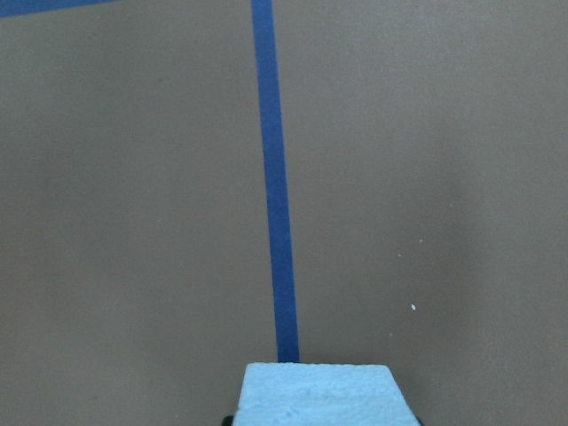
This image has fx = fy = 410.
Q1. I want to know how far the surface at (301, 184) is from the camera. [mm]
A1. Roughly 190 millimetres from the viewpoint.

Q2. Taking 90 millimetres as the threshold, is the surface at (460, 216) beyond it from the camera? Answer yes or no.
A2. yes

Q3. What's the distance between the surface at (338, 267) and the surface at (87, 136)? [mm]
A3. The distance is about 138 millimetres.

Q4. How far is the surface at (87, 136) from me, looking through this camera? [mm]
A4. Looks like 201 millimetres.

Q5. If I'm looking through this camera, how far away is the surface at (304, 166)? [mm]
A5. The surface at (304, 166) sits about 191 millimetres away.

